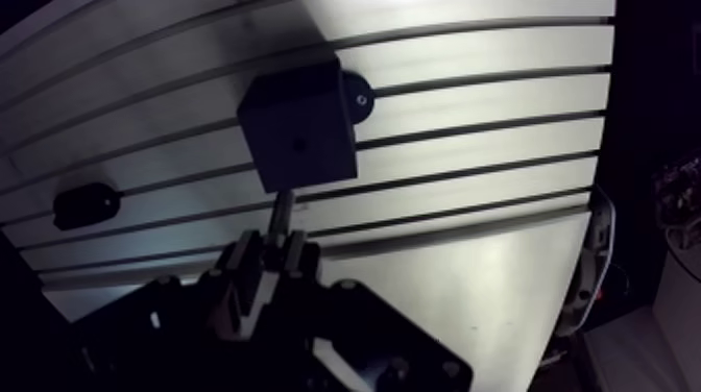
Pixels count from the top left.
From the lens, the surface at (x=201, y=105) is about 33.8cm away.
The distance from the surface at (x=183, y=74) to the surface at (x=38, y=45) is 16.6cm.
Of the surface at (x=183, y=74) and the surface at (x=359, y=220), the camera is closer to the surface at (x=183, y=74).
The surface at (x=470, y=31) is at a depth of 30.0cm.
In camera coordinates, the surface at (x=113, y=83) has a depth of 31.5cm.
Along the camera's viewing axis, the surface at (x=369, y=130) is 36.0cm out.
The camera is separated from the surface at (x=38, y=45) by 27.9cm.
